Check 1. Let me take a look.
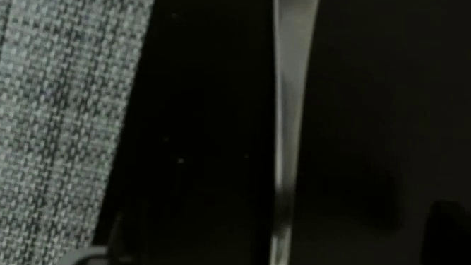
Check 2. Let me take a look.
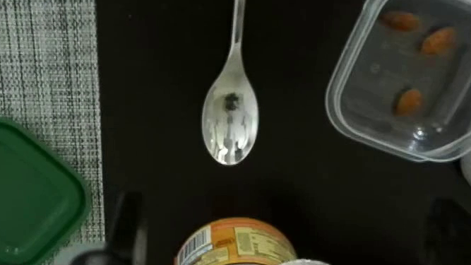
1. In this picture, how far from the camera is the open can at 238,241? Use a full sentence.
Seen from the camera, the open can at 238,241 lies at a depth of 30.1cm.
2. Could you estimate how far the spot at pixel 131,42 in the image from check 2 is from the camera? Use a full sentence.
In camera coordinates, the spot at pixel 131,42 in the image from check 2 has a depth of 30.2cm.
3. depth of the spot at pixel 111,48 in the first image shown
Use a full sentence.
The spot at pixel 111,48 in the first image shown has a depth from the camera of 14.7cm.
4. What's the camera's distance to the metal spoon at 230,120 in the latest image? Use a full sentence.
The camera is separated from the metal spoon at 230,120 in the latest image by 30.9cm.
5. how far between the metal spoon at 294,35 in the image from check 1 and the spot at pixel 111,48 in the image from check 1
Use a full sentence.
Taking depth into account, the metal spoon at 294,35 in the image from check 1 and the spot at pixel 111,48 in the image from check 1 are 5.4cm apart.
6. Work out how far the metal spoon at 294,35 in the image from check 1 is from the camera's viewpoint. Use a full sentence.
The estimated depth of the metal spoon at 294,35 in the image from check 1 from the camera is 15.8cm.
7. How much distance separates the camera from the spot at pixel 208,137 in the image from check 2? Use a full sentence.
The camera sees the spot at pixel 208,137 in the image from check 2 at a depth of 31.0cm.
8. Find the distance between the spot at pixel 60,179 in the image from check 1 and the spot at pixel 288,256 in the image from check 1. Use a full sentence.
The distance of the spot at pixel 60,179 in the image from check 1 from the spot at pixel 288,256 in the image from check 1 is about 7.7cm.
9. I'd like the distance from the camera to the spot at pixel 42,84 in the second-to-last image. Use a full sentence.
The spot at pixel 42,84 in the second-to-last image is at a depth of 14.3cm.
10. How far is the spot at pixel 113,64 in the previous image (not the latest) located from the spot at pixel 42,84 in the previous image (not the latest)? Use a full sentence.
The estimated distance from the spot at pixel 42,84 in the previous image (not the latest) to the spot at pixel 113,64 in the previous image (not the latest) is 2.1cm.
